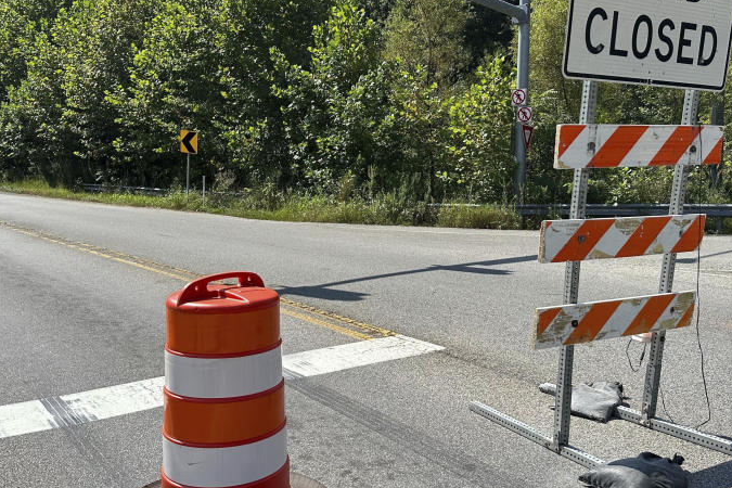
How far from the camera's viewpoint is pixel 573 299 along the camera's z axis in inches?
156

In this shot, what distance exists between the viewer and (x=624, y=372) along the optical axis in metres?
5.47

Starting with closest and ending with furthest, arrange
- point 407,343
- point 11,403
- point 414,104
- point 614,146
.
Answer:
1. point 614,146
2. point 11,403
3. point 407,343
4. point 414,104

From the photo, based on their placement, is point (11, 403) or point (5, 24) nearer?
point (11, 403)

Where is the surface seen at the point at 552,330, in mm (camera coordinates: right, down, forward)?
(1000, 462, 3805)

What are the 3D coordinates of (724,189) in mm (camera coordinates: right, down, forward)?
(11942, -1832, 23669)

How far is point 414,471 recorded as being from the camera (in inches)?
148

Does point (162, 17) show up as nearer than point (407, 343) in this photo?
No

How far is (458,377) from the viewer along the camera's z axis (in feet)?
17.2

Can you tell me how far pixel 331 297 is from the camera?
819cm

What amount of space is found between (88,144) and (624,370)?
32.6 m

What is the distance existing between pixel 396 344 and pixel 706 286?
4461mm

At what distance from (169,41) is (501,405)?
2742 centimetres

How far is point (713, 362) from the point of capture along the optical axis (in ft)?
18.4

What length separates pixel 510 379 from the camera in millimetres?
5265

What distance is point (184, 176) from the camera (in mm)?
30680

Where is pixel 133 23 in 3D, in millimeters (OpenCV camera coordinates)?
(-11393, -10831, 33814)

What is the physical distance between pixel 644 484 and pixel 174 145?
2820 centimetres

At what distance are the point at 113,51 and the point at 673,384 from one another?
33187 mm

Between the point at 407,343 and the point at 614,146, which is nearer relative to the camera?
the point at 614,146

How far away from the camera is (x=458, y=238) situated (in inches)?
572

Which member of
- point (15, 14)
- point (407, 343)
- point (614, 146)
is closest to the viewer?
point (614, 146)

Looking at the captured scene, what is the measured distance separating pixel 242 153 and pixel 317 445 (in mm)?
22722
